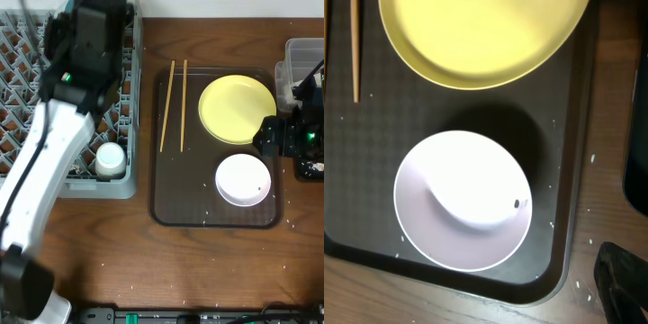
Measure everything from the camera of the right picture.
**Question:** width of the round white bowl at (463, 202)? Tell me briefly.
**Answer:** For the round white bowl at (463, 202), the width is 119 millimeters.

